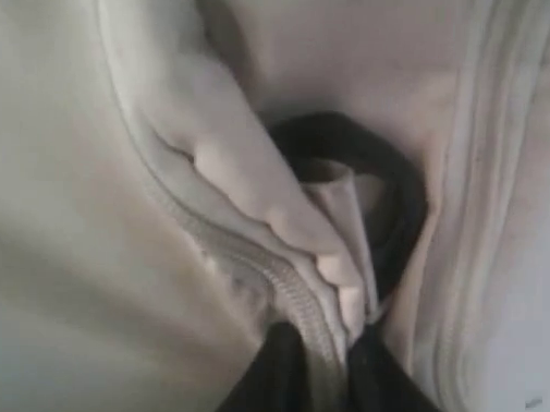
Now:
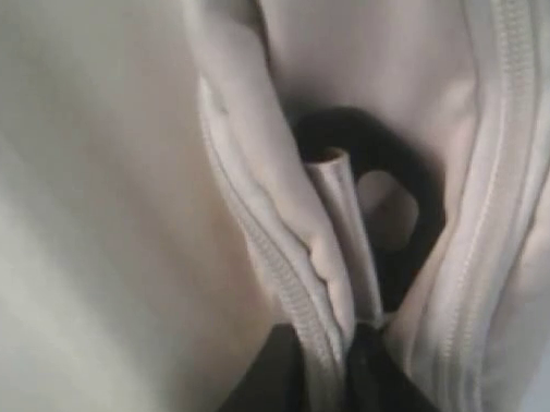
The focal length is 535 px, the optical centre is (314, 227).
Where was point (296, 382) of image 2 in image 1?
on the gripper
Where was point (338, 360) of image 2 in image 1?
moved
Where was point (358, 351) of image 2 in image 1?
on the gripper
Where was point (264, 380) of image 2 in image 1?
on the gripper
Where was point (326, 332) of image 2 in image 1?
moved
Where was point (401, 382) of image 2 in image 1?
on the gripper
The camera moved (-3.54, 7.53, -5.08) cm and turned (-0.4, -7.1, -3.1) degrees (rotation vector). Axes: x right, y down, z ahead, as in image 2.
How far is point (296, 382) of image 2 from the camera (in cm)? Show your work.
In image 1: it moves with the camera, so can't triangulate
Depth: about 9.8 cm
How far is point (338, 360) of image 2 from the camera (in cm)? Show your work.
In image 1: it moved, so can't triangulate
Depth: about 9.9 cm
